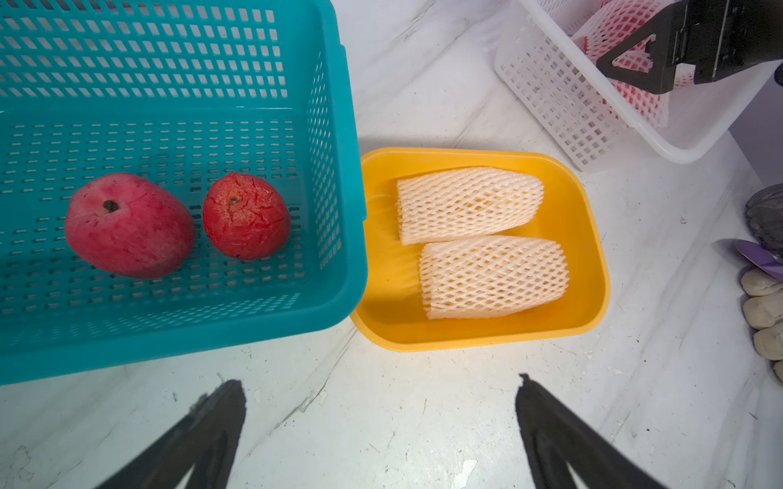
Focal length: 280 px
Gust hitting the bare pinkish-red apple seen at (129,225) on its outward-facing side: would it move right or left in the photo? right
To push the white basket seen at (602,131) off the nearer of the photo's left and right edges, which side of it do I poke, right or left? left
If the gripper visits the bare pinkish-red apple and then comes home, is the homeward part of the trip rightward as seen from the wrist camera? yes
